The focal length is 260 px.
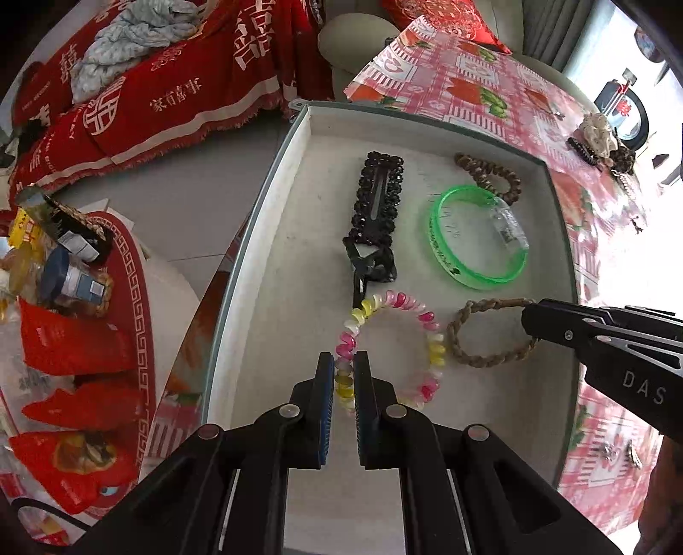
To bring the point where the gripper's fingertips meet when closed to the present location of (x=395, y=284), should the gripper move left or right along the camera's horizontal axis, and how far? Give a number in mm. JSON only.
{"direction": "right", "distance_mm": 31}

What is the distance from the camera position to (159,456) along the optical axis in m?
0.103

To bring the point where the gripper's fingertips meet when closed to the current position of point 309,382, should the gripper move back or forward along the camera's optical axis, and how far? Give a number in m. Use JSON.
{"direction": "back", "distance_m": 0.029}

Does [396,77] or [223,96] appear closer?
[396,77]

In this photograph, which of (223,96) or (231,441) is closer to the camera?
(231,441)

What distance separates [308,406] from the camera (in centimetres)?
8.6

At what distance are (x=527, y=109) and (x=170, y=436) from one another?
0.523m

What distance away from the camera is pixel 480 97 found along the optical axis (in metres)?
0.236

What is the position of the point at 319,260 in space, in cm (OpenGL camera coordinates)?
(-1.6, 1.9, -16.1)

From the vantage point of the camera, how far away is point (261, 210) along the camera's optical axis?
0.140m

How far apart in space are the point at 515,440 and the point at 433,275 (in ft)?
0.420

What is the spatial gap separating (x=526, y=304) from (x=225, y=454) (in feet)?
0.561

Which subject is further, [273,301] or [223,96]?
[223,96]

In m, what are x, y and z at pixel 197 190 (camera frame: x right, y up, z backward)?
(-0.547, 0.376, -0.817)

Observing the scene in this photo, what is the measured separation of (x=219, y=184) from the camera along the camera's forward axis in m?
0.821

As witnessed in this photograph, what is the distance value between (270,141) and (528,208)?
0.965 meters

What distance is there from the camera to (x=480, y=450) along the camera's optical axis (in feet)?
0.191

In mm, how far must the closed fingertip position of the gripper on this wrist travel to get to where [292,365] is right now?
32

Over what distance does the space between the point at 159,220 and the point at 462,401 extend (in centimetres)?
106.7

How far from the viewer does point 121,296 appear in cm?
36.0

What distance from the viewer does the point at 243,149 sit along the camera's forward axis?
86.0 centimetres

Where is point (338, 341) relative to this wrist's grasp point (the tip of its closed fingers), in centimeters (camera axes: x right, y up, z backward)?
(-0.3, 0.7, -1.4)

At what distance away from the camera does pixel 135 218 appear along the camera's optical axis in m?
0.793

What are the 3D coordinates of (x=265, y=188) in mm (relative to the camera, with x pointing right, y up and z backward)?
(-47, 61, -143)

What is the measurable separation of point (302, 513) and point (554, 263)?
0.793 ft

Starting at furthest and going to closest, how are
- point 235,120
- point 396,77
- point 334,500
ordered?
point 235,120 > point 396,77 > point 334,500

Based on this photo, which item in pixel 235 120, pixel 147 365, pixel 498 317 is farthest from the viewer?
pixel 235 120
